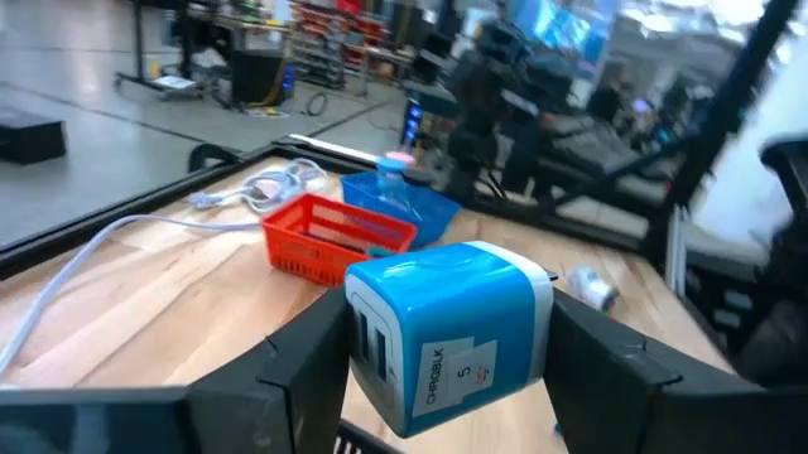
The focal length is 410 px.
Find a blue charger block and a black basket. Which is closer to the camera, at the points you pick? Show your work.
Blue charger block: pixel (450, 302), depth ≈ 8.1 cm
Black basket: pixel (351, 434), depth ≈ 23.6 cm
Depths: 8.1 < 23.6
Closer to the camera: blue charger block
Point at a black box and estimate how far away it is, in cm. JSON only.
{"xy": [32, 133], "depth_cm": 217.1}
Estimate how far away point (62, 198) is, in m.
1.975
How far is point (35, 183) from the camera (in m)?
2.034
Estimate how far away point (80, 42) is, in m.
4.488
